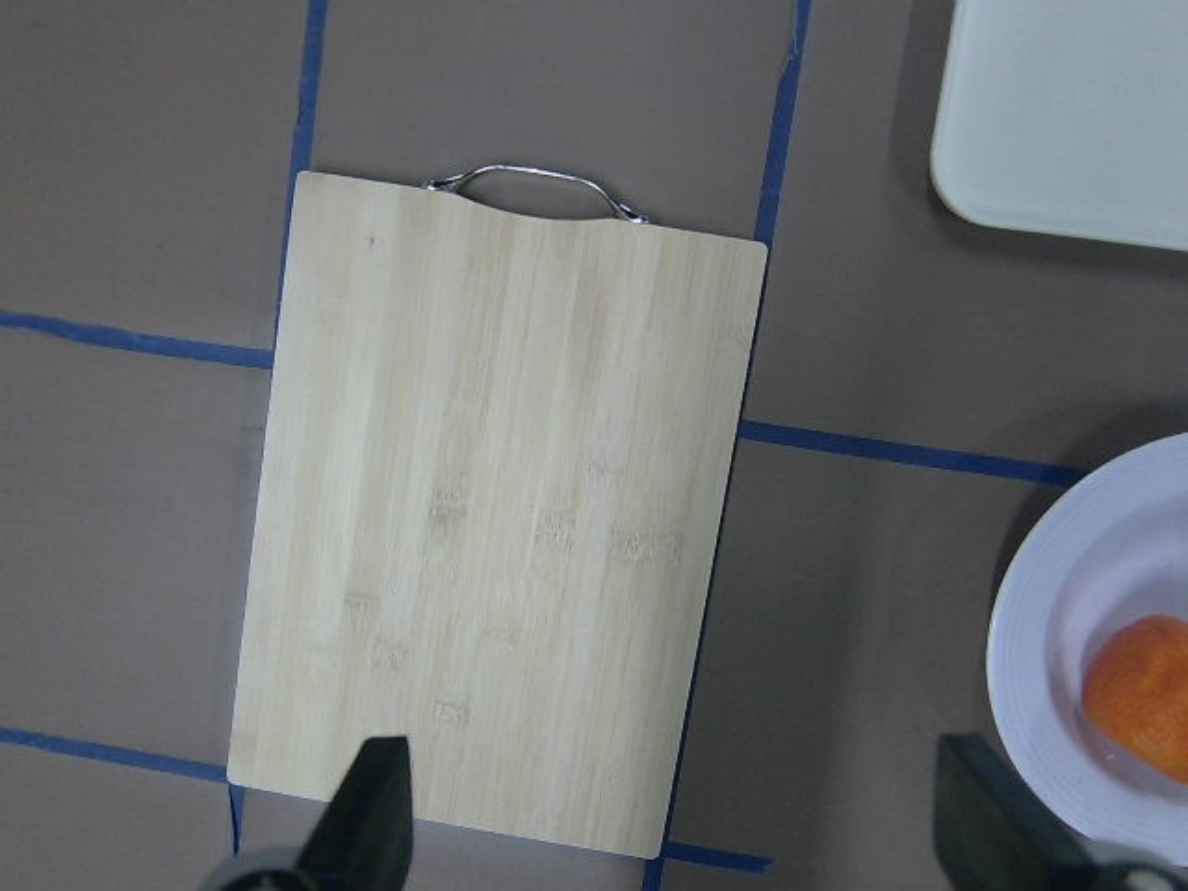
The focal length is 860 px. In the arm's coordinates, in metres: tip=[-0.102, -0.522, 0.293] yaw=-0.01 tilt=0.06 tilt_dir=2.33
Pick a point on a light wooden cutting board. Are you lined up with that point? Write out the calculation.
Light wooden cutting board: at (503, 503)
Spot straight below the gripper: (650, 518)
Offset right in the image: about -0.077 m
Offset up in the image: about 0.008 m
Image right, in the arm's axes = (cos(yaw), sin(yaw)) = (cos(-0.01), sin(-0.01)) = (1.000, -0.010)
Image up, in the arm's axes = (-sin(yaw), cos(yaw)) = (0.010, 1.000)
Move = offset right * image right + offset up * image up = -0.077 * (1.000, -0.010) + 0.008 * (0.010, 1.000) = (-0.077, 0.009) m
Target = tip + move = (-0.102, -0.522) + (-0.077, 0.009) = (-0.179, -0.513) m
Length of the move = sqrt((-0.077)^2 + 0.009^2) = 0.078 m
Lined up (within 0.02 m)? 0.078 >= 0.02, so no
